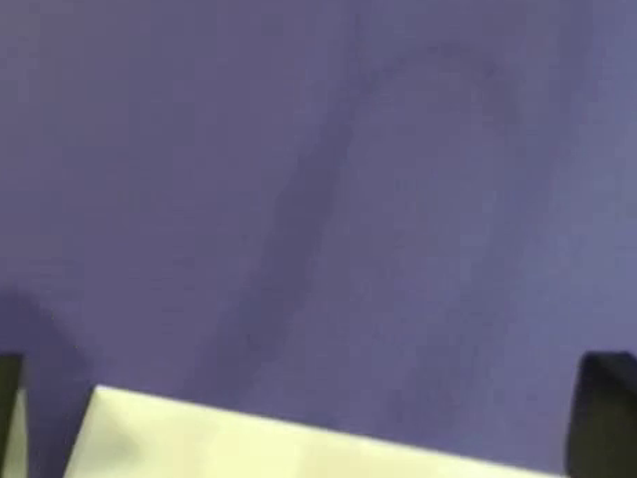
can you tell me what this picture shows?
a close-up of a plain purplish-blue surface with soft shadows on it, a pale yellow flat-looking thing with a straight edge along the bottom, and dark shapes at the lower left and right edges.
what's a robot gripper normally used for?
it's used for grabbing and holding things so they can be moved.
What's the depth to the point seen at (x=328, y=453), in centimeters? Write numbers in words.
twenty-five centimetres
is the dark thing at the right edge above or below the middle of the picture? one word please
below
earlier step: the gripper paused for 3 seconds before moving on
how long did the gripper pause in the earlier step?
3 seconds
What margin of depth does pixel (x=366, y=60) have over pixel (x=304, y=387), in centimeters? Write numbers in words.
five centimetres
